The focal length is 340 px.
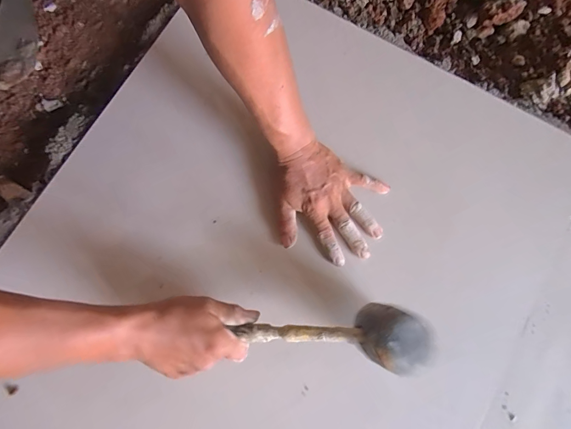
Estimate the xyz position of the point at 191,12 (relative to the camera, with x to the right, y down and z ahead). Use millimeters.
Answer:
(-80, -170, 283)

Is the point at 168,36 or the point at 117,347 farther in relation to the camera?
the point at 168,36

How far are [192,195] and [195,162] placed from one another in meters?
0.05

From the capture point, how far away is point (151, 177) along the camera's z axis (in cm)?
44.2

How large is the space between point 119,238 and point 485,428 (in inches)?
19.26

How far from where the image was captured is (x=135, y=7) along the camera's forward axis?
1.719ft

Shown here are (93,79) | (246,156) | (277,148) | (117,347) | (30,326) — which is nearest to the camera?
(30,326)

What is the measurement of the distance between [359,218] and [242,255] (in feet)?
0.50

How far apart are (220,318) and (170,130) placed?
0.26 m

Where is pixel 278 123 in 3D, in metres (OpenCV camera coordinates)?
(-0.009, -0.097, 0.365)

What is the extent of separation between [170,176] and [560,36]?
631 mm

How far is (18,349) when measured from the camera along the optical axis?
0.785 feet

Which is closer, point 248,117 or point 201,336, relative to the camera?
point 201,336

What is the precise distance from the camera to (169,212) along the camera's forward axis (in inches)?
16.99

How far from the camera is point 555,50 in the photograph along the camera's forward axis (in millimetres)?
549

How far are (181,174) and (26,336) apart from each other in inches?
9.95

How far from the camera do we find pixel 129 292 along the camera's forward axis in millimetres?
400

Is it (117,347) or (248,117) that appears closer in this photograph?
(117,347)

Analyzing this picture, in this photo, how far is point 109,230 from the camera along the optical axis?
0.42 meters

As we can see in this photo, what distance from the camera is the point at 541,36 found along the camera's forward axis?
0.56m

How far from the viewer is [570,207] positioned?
463 mm

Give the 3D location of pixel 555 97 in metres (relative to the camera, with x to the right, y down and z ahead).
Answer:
(0.383, -0.167, 0.519)

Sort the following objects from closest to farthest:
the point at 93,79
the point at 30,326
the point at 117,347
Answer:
the point at 30,326, the point at 117,347, the point at 93,79
